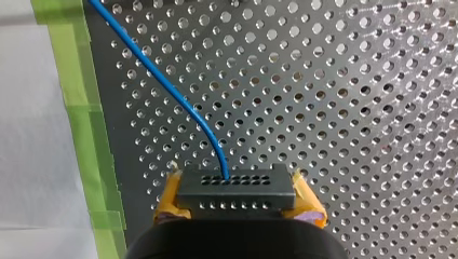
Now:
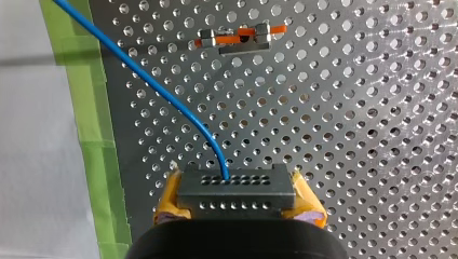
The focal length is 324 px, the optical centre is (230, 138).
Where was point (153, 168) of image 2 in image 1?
[143, 133]
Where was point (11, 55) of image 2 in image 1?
out of view
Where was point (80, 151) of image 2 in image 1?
[66, 116]
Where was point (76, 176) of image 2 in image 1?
[63, 143]
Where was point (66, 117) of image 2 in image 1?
[50, 80]
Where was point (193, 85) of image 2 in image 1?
[181, 43]
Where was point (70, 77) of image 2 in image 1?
[53, 36]
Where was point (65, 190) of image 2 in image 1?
[53, 158]
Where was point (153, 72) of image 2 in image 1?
[139, 30]
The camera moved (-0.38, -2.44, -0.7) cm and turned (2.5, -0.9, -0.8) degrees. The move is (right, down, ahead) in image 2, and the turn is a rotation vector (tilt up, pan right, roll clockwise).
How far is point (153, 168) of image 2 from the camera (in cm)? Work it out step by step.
Same point in image 1: (143, 133)
Lens distortion: small
Without the rotation = (143, 133) rotated by (-2.5, 0.9, 0.8) degrees = (148, 146)
Shift in y = 146 − 168 = -22 px
Pixels from centre = 146 − 138 = 8 px
Depth = (focal length × move down − pixels from centre × move ahead) / shift = (324 × (-2.44) − 8 × (-0.7)) / (-22) = (-790.56 − (-5.6)) / (-22) = -784.96 / (-22) = 35.7 cm
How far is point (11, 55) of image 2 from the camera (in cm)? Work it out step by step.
Same point in image 1: out of view, so can't triangulate
Depth by eye ≈ 33.8 cm
